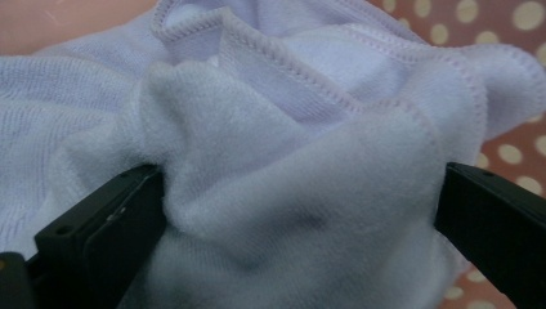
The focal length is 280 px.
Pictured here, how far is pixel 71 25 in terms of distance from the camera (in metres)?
0.15

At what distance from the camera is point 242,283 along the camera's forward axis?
0.268ft

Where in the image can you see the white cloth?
(277, 160)

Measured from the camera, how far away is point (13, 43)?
0.15 metres

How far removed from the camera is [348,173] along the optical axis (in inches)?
2.71

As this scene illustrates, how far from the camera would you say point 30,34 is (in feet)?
0.50

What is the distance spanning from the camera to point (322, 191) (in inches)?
2.77

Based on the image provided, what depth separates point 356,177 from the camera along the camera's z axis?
0.07 m

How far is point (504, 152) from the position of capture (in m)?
0.11
